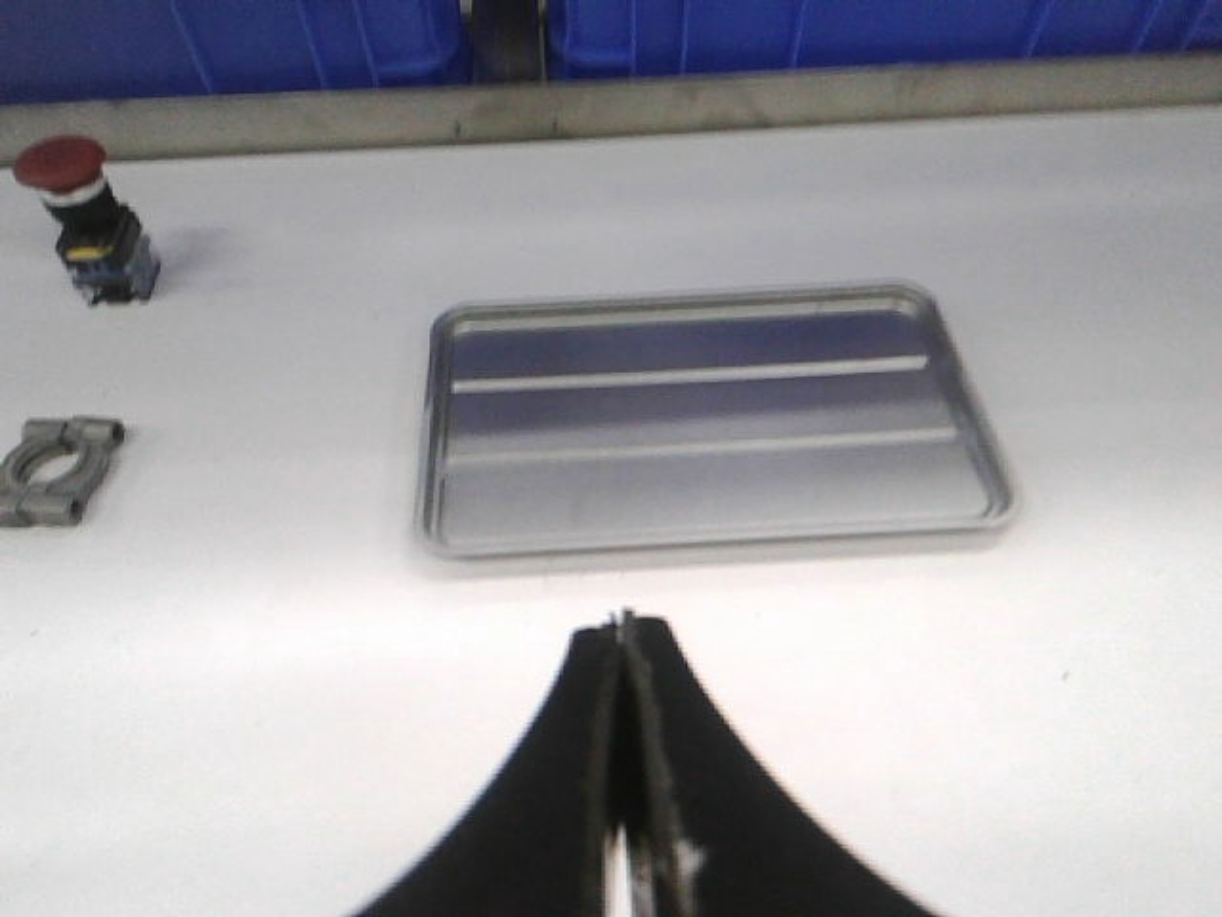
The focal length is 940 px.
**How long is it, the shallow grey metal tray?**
235 mm.

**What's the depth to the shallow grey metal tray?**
408 mm.

